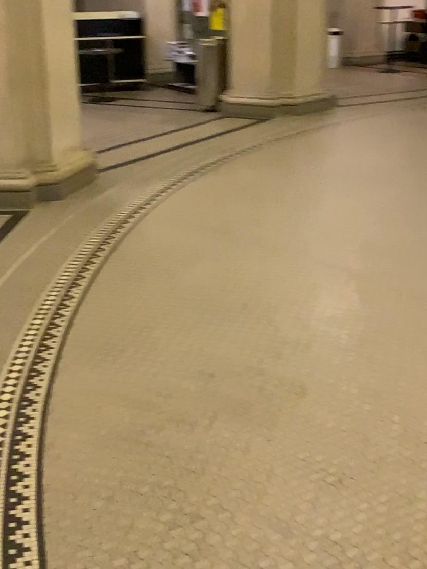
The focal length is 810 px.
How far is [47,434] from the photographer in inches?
116

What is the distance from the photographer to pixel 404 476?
2710 millimetres

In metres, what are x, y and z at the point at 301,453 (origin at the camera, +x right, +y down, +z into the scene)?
(0.30, 0.57, 2.84)

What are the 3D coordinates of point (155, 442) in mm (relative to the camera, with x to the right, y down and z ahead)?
(-206, 553, 2910)

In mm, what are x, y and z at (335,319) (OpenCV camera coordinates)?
(580, 166, 3920)

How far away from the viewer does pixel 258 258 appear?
15.6ft

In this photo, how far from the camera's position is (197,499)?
8.50 ft

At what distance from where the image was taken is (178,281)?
14.5ft

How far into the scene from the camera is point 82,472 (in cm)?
273

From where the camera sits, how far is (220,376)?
3.38 meters

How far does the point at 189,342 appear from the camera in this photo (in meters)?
3.70

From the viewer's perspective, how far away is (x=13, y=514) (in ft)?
8.19
